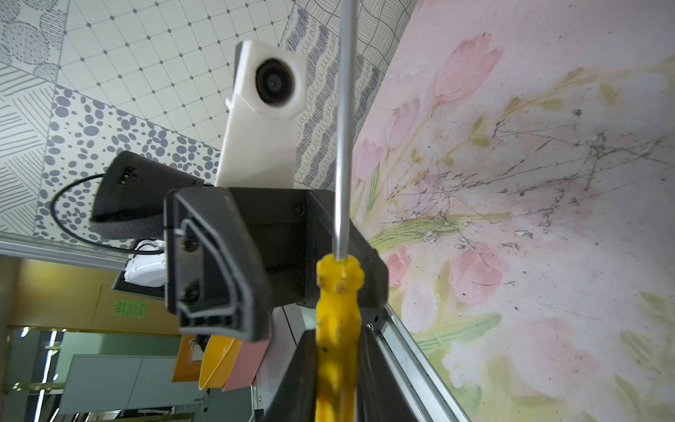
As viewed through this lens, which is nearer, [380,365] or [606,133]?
[380,365]

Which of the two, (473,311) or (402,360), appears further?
(402,360)

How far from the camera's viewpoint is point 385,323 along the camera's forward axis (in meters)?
0.387

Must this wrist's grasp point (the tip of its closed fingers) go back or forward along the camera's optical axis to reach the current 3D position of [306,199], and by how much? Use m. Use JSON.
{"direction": "forward", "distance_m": 0.061}

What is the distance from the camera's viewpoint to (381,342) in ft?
1.257

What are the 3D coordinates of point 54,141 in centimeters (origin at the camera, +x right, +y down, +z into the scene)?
(-55.7, -12.0, 47.0)

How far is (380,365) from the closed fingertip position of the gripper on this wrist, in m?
0.027

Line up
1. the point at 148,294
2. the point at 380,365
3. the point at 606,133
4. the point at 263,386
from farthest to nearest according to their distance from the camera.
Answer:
the point at 263,386 > the point at 148,294 > the point at 606,133 > the point at 380,365

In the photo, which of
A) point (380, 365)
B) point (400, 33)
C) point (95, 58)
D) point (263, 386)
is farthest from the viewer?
point (263, 386)

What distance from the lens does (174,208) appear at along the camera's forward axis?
11.1 cm

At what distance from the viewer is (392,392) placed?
0.204ft

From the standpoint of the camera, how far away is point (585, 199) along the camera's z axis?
225mm

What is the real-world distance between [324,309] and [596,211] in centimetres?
28.2

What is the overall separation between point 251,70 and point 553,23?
384 mm

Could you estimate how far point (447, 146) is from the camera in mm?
380

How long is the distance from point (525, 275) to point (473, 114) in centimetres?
22.1

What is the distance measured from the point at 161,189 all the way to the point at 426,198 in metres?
0.350

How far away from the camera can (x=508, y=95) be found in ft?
1.033

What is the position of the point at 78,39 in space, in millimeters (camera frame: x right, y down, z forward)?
(-465, -282, 428)

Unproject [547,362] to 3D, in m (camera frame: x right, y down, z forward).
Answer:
(0.197, 0.134, 0.217)

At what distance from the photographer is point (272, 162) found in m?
0.148

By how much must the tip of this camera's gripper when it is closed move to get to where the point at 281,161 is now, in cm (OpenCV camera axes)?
(-3.4, -7.7, 5.6)

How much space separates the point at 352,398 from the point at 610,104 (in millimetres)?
336

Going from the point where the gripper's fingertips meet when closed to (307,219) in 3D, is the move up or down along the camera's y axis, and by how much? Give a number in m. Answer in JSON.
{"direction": "up", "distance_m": 0.042}

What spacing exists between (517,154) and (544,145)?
0.027m

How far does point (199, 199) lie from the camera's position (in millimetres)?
107

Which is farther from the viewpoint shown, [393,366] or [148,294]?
[148,294]
